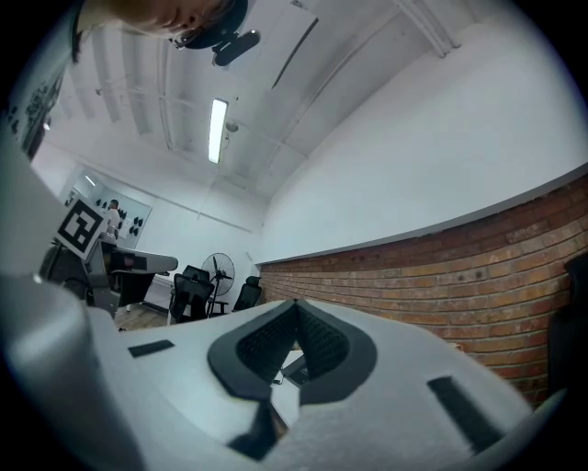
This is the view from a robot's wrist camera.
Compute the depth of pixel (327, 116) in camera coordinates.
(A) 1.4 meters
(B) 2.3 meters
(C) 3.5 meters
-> (A) 1.4 meters
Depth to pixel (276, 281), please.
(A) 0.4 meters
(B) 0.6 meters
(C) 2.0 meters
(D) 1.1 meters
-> (C) 2.0 meters
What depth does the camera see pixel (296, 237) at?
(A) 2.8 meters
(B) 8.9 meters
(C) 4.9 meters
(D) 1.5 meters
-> (D) 1.5 meters
